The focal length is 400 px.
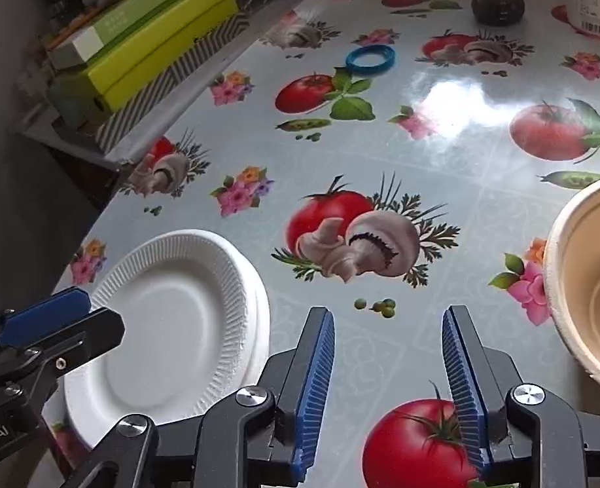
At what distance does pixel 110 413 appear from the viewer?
247mm

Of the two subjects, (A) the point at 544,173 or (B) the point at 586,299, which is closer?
(B) the point at 586,299

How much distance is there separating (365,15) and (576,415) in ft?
1.81

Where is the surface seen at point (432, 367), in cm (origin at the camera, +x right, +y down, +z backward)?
(6.9, 6.8, -20.2)

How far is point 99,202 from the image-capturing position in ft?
3.51

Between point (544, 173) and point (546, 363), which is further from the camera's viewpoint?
point (544, 173)

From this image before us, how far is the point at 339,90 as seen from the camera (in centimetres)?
38.5

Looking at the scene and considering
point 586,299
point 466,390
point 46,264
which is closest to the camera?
point 466,390

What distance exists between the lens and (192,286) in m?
0.28

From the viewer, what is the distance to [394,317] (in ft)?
0.75

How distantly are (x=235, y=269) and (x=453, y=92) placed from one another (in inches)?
9.57

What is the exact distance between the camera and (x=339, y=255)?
0.879ft

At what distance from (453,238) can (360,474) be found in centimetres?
15.3

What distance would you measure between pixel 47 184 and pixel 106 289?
0.94 m

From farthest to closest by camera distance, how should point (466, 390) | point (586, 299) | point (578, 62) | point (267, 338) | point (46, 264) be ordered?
point (46, 264), point (578, 62), point (267, 338), point (586, 299), point (466, 390)

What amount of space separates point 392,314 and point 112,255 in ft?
0.90

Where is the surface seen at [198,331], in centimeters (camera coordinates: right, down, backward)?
(-6.9, 5.7, -25.8)

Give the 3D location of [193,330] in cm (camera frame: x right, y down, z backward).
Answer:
(-7.3, 5.8, -26.2)

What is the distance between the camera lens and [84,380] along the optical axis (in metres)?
0.26

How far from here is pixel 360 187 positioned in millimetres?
296

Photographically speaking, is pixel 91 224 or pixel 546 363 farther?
pixel 91 224

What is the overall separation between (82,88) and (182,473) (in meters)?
0.57

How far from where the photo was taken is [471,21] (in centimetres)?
39.8
